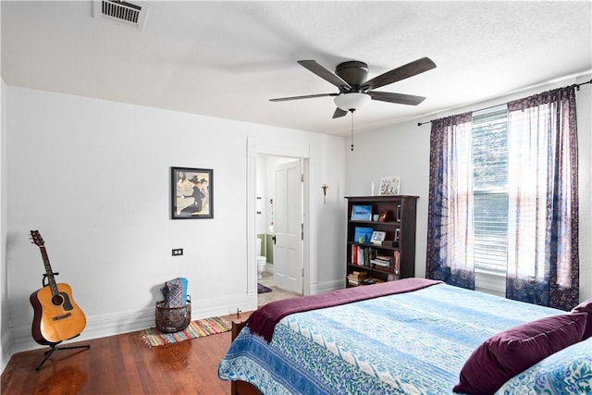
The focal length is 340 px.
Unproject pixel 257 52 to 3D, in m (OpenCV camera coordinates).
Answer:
(-0.28, -1.05, 2.49)

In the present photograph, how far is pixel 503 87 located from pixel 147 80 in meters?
3.28

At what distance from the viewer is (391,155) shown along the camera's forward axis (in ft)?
15.4

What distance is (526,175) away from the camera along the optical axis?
3191 millimetres

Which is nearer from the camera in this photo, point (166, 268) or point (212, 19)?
point (212, 19)

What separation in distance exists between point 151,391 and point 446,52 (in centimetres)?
334

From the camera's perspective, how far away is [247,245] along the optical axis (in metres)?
4.59

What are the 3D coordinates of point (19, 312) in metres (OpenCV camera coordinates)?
(-2.63, 1.09, 3.28)

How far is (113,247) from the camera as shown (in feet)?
12.2

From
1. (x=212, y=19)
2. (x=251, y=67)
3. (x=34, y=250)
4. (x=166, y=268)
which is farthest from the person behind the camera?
(x=166, y=268)

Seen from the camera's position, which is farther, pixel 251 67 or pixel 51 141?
pixel 51 141

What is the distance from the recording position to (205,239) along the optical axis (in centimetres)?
428

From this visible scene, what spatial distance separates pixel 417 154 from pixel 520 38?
2.11m

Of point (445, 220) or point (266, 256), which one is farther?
point (266, 256)

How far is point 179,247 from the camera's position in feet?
13.5

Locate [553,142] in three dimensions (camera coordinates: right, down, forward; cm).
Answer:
(226, -48, 301)

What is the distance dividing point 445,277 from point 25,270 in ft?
14.2

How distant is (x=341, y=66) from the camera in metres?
2.66

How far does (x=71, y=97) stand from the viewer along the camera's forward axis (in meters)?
3.53

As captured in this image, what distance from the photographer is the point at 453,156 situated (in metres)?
3.83

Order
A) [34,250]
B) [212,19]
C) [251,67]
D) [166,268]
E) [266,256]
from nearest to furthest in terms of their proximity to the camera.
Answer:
[212,19], [251,67], [34,250], [166,268], [266,256]

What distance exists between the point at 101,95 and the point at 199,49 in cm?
170

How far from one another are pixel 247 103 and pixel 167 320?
249cm
